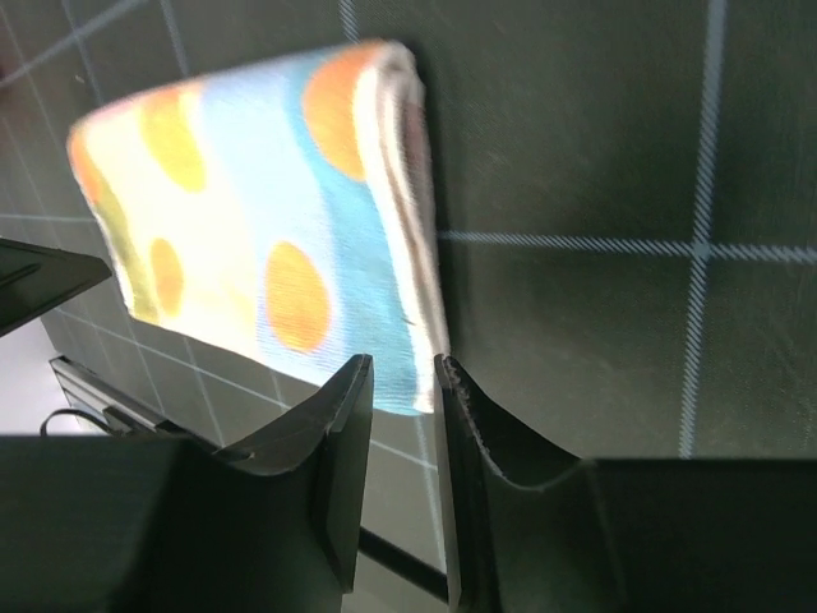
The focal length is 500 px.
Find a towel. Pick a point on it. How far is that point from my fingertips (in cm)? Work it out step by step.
Where the fingertips would meet: at (401, 366), depth ≈ 14.9 cm
Towel: at (259, 194), depth ≈ 18.6 cm
Ahead = object depth - fingertip depth = 18.6 - 14.9 = 3.7 cm
Right of the fingertips ≈ -5.3 cm
Down from the fingertips ≈ -5.9 cm
Straight-line distance = √(ahead² + right² + down²) = √(3.7² + (-5.3)² + (-5.9)²) = 8.8 cm
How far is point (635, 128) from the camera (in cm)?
11.9
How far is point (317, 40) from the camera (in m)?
0.171
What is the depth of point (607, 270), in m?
0.137
